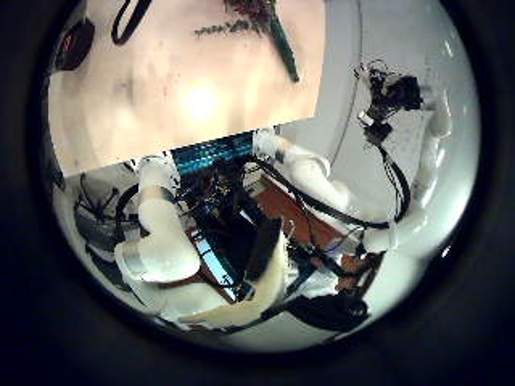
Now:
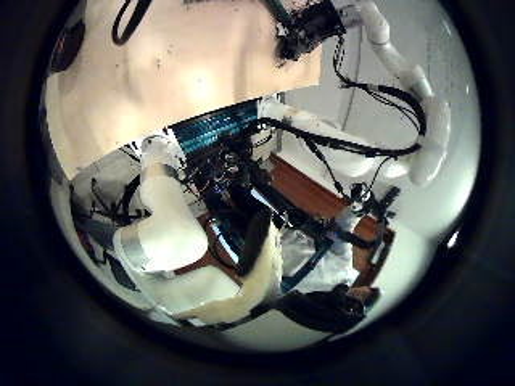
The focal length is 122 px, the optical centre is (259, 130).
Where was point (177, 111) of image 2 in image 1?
[178, 137]
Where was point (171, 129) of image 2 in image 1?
[169, 151]
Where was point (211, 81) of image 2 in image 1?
[214, 112]
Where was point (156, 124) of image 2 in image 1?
[157, 148]
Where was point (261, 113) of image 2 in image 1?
[256, 143]
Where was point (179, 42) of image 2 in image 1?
[187, 71]
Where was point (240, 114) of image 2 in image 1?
[236, 143]
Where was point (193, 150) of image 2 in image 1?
[188, 172]
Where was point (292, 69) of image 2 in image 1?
[290, 103]
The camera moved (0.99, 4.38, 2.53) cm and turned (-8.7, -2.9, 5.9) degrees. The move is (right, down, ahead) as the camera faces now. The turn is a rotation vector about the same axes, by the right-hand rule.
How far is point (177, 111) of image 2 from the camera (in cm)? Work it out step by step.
In image 1: (178, 137)
Lens distortion: too large to triangulate
Estimated depth: about 27.4 cm
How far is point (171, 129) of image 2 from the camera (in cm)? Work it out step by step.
In image 1: (169, 151)
Lens distortion: too large to triangulate
Estimated depth: about 31.1 cm
